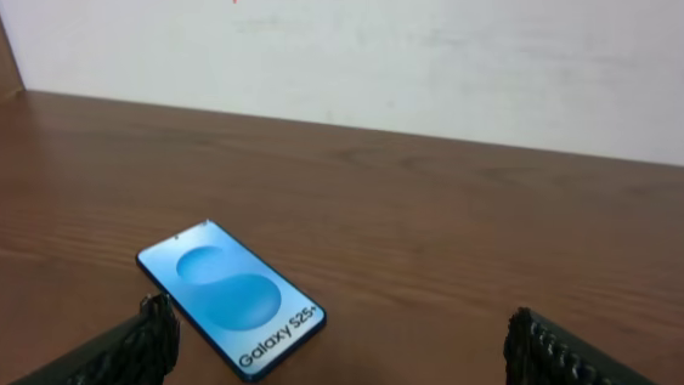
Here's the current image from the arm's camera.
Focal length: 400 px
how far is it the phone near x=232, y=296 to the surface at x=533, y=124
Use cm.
roughly 50.4 cm
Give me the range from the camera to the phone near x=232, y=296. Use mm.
297 mm from the camera.
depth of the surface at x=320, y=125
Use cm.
Estimated at 60.8 cm.
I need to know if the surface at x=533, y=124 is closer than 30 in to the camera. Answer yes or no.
Yes
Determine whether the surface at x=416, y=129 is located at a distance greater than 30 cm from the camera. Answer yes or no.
Yes
